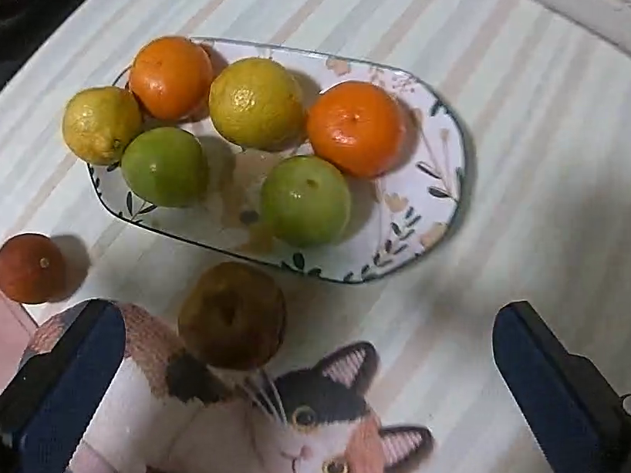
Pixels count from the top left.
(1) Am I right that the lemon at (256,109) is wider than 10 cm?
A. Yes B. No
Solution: B
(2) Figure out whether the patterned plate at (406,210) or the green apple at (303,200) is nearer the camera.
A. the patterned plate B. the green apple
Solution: B
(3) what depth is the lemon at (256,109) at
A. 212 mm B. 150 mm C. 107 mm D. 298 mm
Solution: D
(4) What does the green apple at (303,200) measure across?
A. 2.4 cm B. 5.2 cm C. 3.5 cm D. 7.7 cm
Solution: B
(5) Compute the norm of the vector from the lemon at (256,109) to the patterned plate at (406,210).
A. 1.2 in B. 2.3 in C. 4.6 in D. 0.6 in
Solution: C
